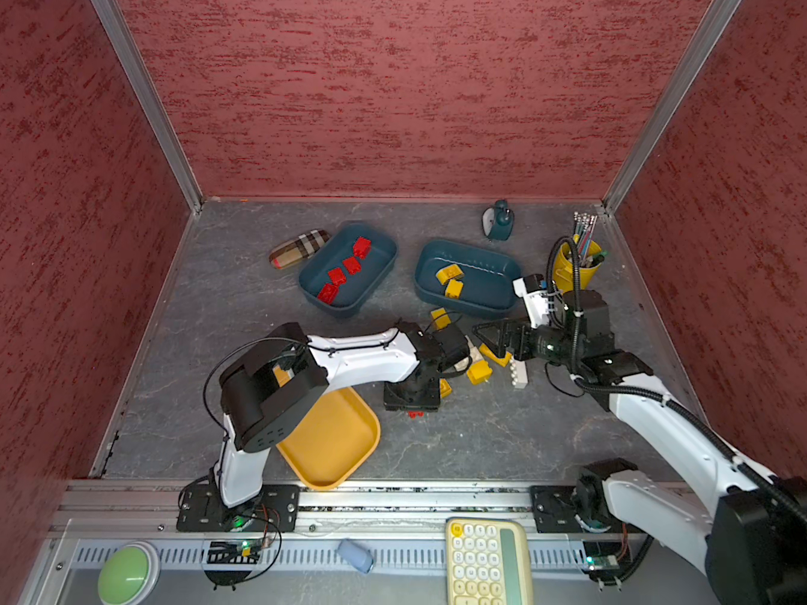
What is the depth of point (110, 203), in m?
0.888
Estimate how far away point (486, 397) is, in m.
0.890
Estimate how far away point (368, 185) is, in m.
1.248
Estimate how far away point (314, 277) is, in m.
1.067
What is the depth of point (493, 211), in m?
1.132
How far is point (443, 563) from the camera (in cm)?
70.4
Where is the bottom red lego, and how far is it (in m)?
(362, 246), 1.107 m
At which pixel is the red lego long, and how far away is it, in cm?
(328, 291), 101.9 cm
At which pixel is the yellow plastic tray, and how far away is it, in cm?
(330, 443), 83.6 cm
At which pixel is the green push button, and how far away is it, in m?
(131, 566), 0.685 m
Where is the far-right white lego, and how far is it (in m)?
(517, 368), 0.906 m
